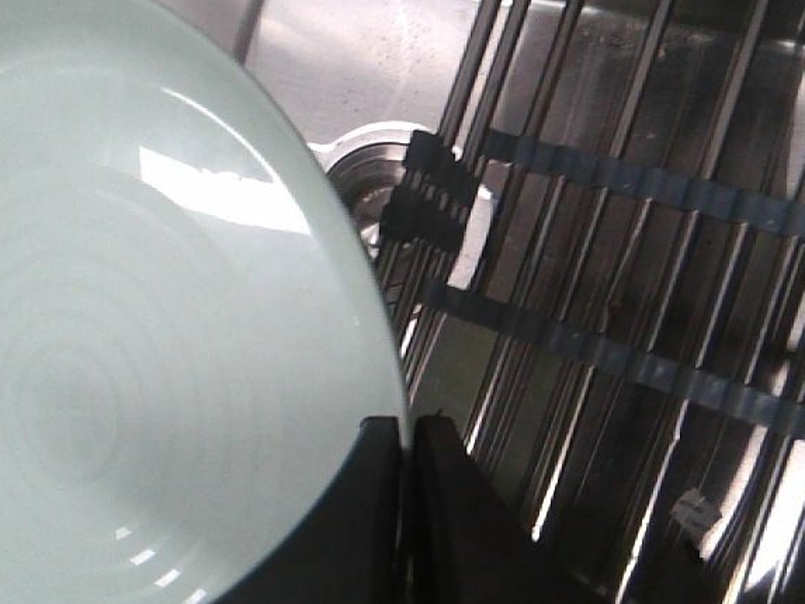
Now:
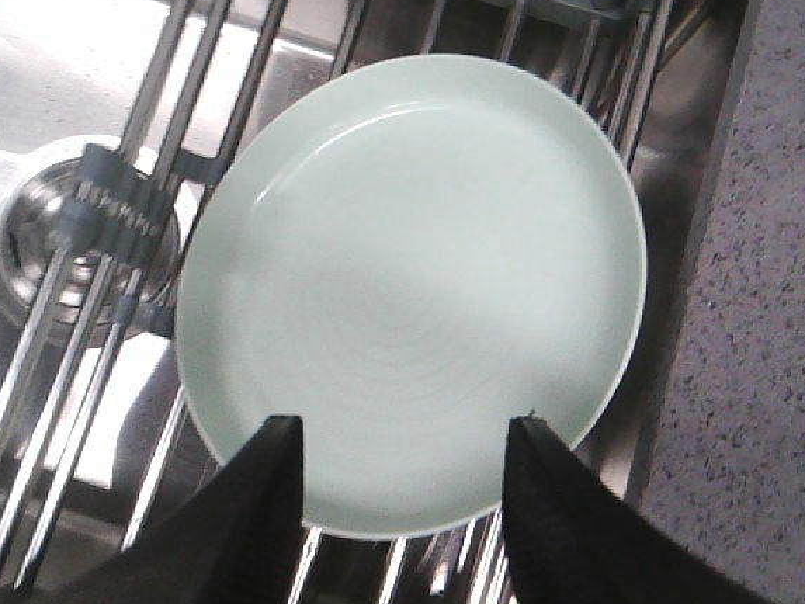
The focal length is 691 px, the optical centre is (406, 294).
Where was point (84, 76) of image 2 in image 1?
[377, 65]
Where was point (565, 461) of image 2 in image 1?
on the gripper
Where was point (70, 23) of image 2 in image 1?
[364, 14]
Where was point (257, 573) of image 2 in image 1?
on the gripper
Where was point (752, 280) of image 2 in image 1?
out of view
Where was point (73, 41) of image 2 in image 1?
[367, 32]
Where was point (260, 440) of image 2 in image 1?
on the gripper
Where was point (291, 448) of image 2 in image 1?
on the gripper
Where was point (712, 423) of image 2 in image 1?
out of view
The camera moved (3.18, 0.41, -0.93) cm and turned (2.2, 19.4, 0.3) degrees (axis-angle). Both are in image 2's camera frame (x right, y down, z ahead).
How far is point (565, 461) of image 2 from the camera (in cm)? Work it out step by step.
Same point in image 1: it moves with the camera, so can't triangulate
Depth ≈ 9.9 cm
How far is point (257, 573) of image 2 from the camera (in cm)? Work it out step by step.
Same point in image 1: it moves with the camera, so can't triangulate
Depth ≈ 8.5 cm
